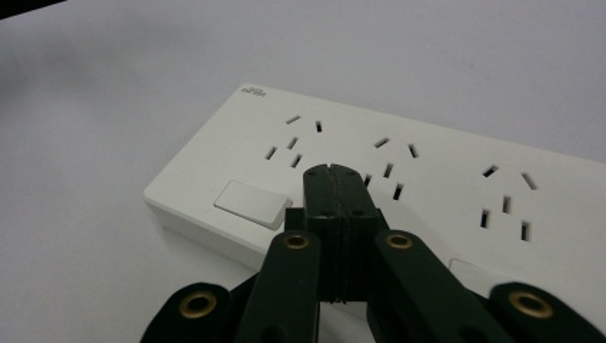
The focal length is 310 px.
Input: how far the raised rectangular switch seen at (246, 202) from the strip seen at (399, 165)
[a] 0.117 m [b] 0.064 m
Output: b
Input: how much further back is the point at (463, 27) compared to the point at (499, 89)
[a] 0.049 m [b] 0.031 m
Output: a
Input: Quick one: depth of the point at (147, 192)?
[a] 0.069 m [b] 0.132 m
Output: b
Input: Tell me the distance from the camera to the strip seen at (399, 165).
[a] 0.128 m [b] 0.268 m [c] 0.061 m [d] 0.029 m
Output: a
